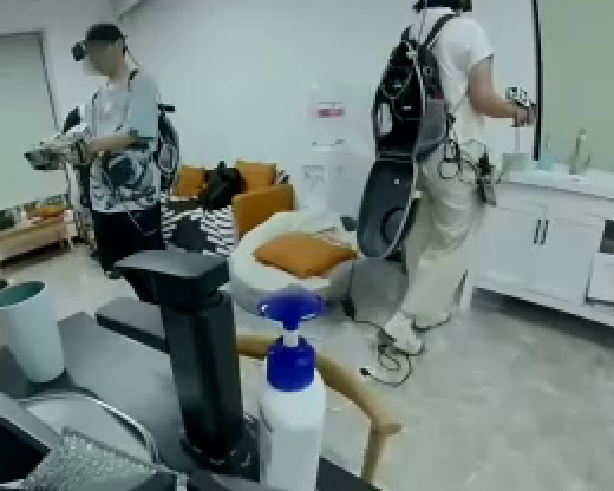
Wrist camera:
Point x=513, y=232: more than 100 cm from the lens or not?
Yes.

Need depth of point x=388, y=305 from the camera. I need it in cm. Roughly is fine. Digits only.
224

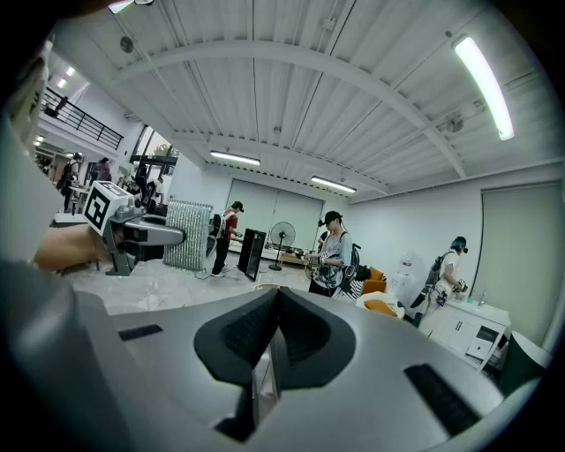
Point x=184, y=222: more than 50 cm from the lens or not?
No.

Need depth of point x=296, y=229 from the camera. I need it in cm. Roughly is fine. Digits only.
502

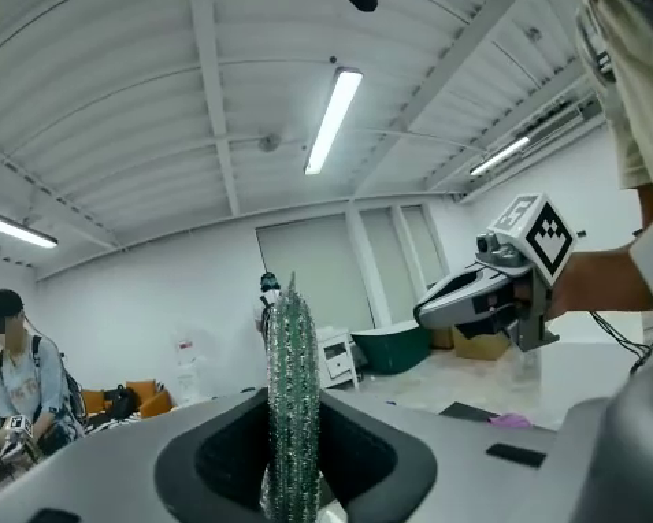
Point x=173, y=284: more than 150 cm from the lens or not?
Yes.

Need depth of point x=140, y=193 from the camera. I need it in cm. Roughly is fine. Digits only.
179

